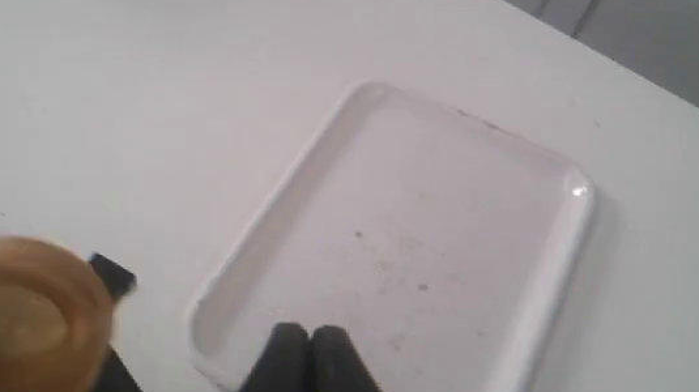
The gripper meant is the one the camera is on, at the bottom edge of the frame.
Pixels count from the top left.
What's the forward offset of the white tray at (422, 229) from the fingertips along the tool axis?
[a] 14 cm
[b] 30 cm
b
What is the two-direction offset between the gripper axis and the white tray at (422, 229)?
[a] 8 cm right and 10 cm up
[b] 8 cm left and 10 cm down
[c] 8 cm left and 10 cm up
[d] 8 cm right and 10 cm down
d
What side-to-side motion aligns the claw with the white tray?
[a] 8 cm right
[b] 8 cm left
a
